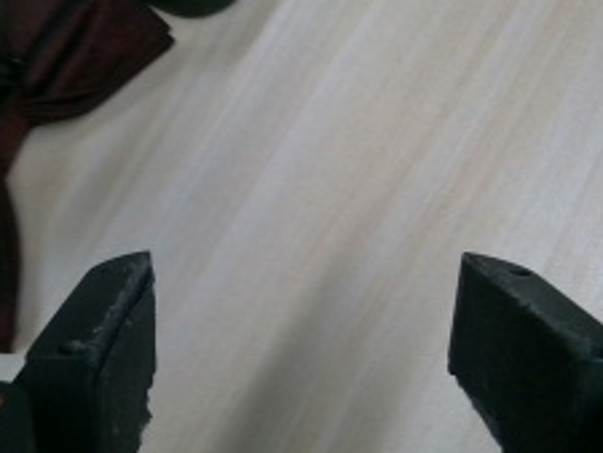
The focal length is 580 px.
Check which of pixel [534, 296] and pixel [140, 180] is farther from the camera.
Pixel [140, 180]
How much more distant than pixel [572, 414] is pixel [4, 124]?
8 cm
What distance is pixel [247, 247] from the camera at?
16 cm
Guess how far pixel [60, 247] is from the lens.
16 cm
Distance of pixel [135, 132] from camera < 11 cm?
No
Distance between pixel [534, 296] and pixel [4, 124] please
14 cm
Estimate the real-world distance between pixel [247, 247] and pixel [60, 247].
5 cm
